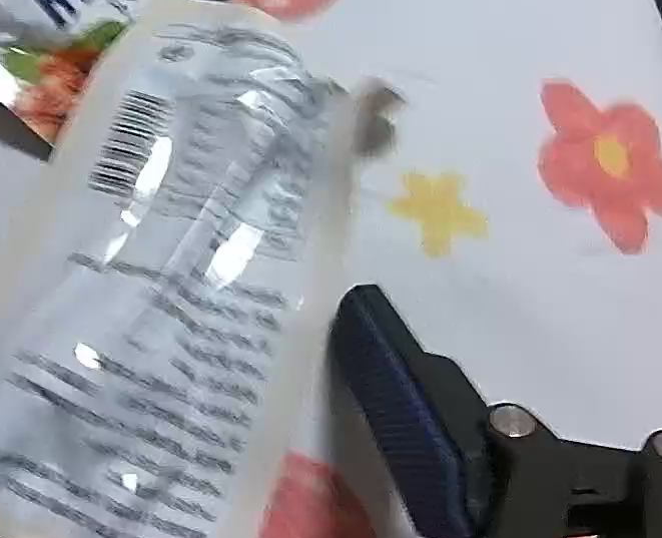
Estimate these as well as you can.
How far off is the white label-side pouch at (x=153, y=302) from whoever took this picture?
0.107 metres
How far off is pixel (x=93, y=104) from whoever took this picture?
0.119 metres
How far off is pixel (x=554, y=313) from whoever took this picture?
0.146 metres
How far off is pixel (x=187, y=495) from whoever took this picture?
0.100 metres
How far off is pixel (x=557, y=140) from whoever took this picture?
0.168 metres
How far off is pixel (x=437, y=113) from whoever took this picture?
0.160 metres
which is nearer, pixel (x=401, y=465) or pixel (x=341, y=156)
pixel (x=401, y=465)
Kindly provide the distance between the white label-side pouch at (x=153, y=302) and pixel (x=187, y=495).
0.035 metres
